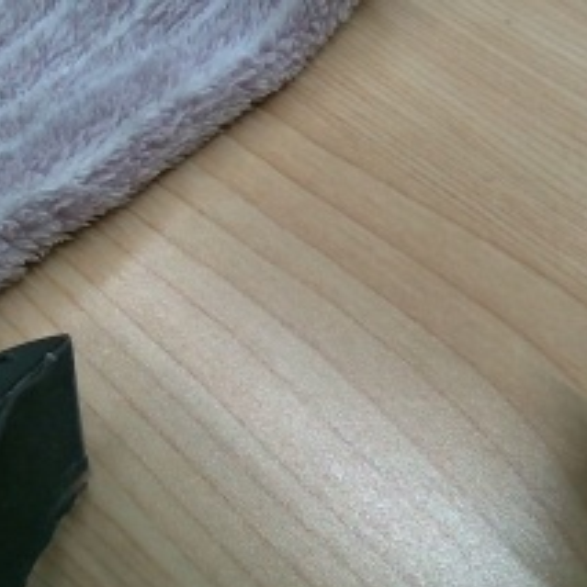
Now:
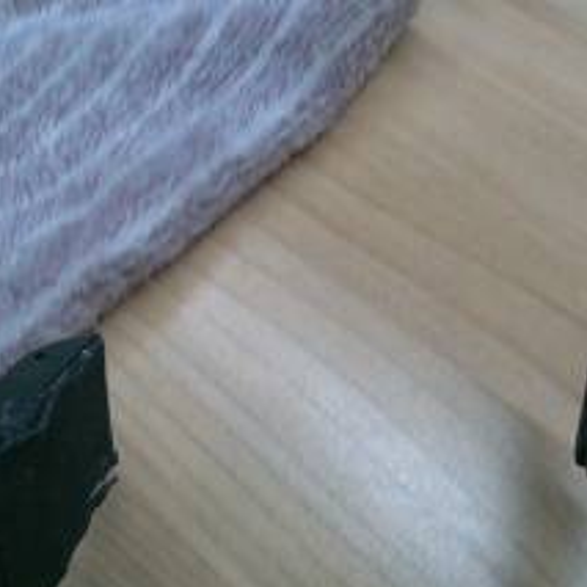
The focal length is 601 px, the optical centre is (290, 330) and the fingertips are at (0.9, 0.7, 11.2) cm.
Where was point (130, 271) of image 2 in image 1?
[65, 212]
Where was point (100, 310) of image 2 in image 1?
[29, 255]
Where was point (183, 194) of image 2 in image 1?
[129, 131]
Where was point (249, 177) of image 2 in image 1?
[205, 122]
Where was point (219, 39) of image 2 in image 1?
out of view
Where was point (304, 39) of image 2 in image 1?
out of view
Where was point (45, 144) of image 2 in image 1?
out of view
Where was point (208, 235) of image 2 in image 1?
[157, 182]
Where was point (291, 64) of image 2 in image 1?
[256, 2]
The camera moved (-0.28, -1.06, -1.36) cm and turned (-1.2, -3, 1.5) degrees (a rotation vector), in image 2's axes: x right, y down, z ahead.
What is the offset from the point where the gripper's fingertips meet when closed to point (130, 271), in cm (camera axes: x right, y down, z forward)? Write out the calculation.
Same point in image 1: (65, 212)
Lens distortion: small
Corrected for the turn = (65, 212) rotated by (1.2, 3, -1.5) degrees = (96, 207)
Shift in y = 207 - 271 = -64 px
Pixels from centre = 207 - 330 = -123 px
Depth = (focal length * move down - pixels from centre * move ahead) / shift = (601 * (-1.06) - (-123) * (-1.36)) / (-64) = (-637.06 - 167.28) / (-64) = -804.34 / (-64) = 12.6 cm
Right of the camera = (x - centre x) * depth / focal length = (130 - 290) * 12.6 / 601 = -3.4 cm
Down from the camera = (y - centre y) * depth / focal length = (271 - 330) * 12.6 / 601 = -1.2 cm
Offset = (right, down, depth) - fingertips = (-3.4, -1.2, 12.6) - (0.9, 0.7, 11.2) = (-4.3, -1.9, 1.4) cm
Would closing now pinch that exact spot? no
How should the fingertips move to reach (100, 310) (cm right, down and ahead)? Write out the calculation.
Same point in image 1: (29, 255)
Lens distortion: small
Corrected for the turn = (29, 255) rotated by (1.2, 3, -1.5) degrees = (63, 250)
Shift in y = 250 - 310 = -60 px
Pixels from centre = 250 - 330 = -80 px
Depth = (focal length * move down - pixels from centre * move ahead) / shift = (601 * (-1.06) - (-80) * (-1.36)) / (-60) = (-637.06 - 108.8) / (-60) = -745.86 / (-60) = 12.4 cm
Right of the camera = (x - centre x) * depth / focal length = (100 - 290) * 12.4 / 601 = -3.9 cm
Down from the camera = (y - centre y) * depth / focal length = (310 - 330) * 12.4 / 601 = -0.4 cm
Offset = (right, down, depth) - fingertips = (-3.9, -0.4, 12.4) - (0.9, 0.7, 11.2) = (-4.8, -1.1, 1.2) cm
Would closing now pinch that exact spot? maybe
